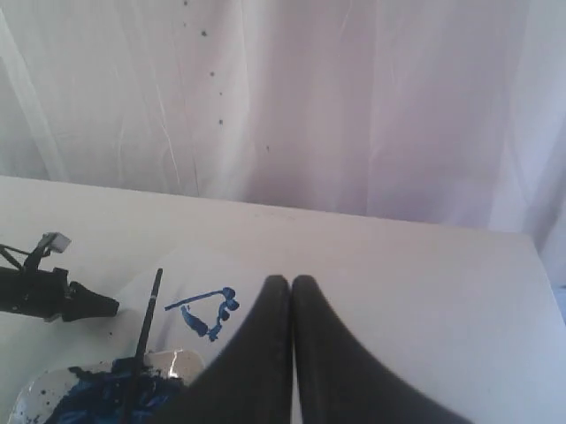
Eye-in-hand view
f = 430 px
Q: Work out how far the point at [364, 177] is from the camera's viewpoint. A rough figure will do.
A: 0.92 meters
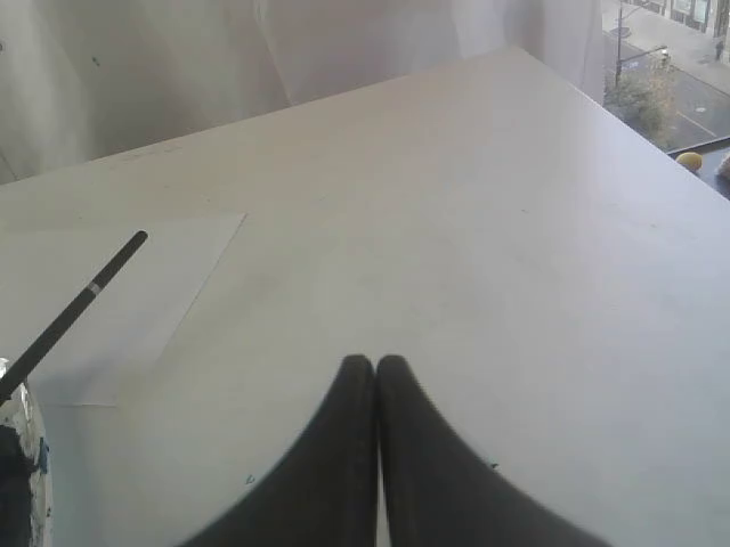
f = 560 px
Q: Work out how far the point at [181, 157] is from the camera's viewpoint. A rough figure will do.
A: 0.65 meters
